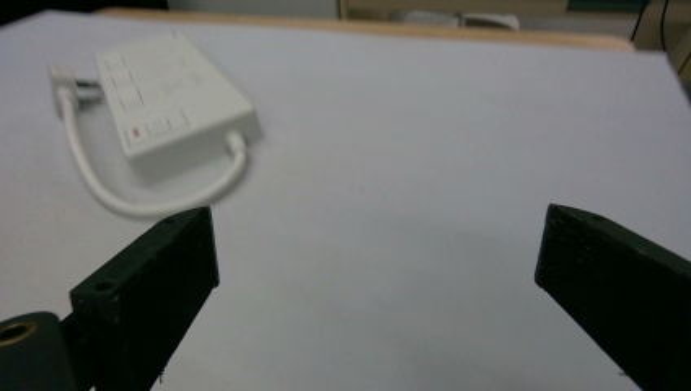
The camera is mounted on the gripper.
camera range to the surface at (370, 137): 9.7 in.
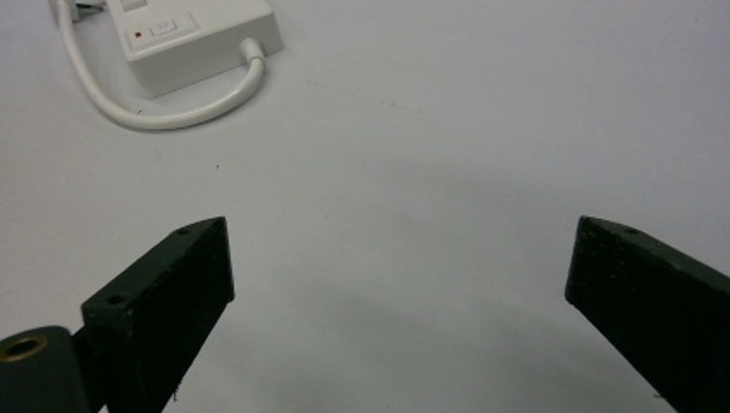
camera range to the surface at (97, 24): 11.2 in.
